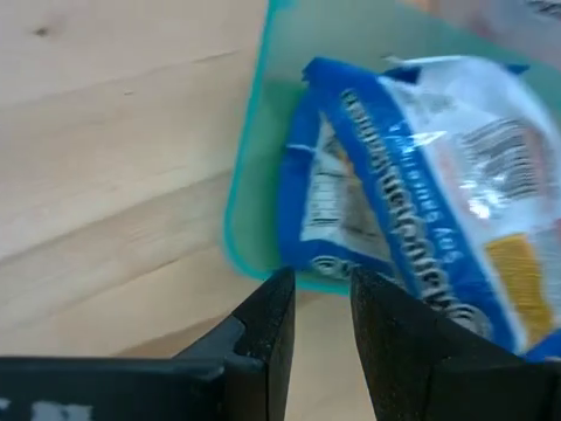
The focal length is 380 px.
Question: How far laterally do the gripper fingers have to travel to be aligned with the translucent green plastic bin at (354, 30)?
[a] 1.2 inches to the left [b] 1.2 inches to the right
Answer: b

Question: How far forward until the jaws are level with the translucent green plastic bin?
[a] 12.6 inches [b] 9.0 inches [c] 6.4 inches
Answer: c

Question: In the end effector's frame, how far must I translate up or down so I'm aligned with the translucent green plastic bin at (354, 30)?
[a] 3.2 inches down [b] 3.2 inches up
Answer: b

